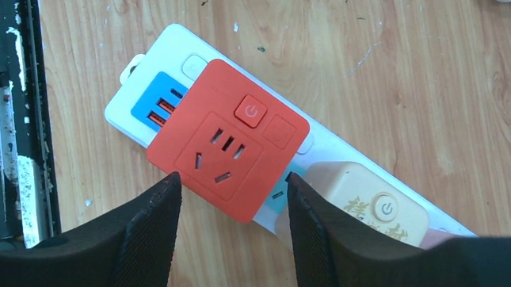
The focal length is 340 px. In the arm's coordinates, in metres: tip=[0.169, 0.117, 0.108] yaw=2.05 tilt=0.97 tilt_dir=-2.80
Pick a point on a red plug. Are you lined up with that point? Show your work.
Red plug: at (230, 138)
Spot straight below the gripper: (230, 179)
Offset right in the picture ≈ 0.000 m
Offset up in the picture ≈ 0.019 m
Picture right, in the arm's axes = (cos(yaw), sin(yaw)) = (cos(2.05), sin(2.05)) = (-0.461, 0.887)
Picture up, in the arm's axes = (-sin(yaw), cos(yaw)) = (-0.887, -0.461)
Move = offset right * picture right + offset up * picture up = 0.000 * (-0.461, 0.887) + 0.019 * (-0.887, -0.461) = (-0.017, -0.009) m
New position = tip + move = (0.169, 0.117) + (-0.017, -0.009) = (0.152, 0.108) m
Length of the move = sqrt((-0.017)^2 + (-0.009)^2) = 0.019 m
Lined up (within 0.02 m)? 0.019 < 0.02, so yes
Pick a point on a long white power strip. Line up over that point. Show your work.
Long white power strip: at (179, 55)
Spot straight below the gripper: (230, 179)
Offset right in the picture ≈ -0.025 m
Offset up in the picture ≈ 0.077 m
Picture right, in the arm's axes = (cos(yaw), sin(yaw)) = (cos(2.05), sin(2.05)) = (-0.461, 0.887)
Picture up, in the arm's axes = (-sin(yaw), cos(yaw)) = (-0.887, -0.461)
Move = offset right * picture right + offset up * picture up = -0.025 * (-0.461, 0.887) + 0.077 * (-0.887, -0.461) = (-0.057, -0.058) m
New position = tip + move = (0.169, 0.117) + (-0.057, -0.058) = (0.112, 0.059) m
Length of the move = sqrt((-0.057)^2 + (-0.058)^2) = 0.081 m
Lined up already (within 0.02 m)? 0.081 >= 0.02, so no
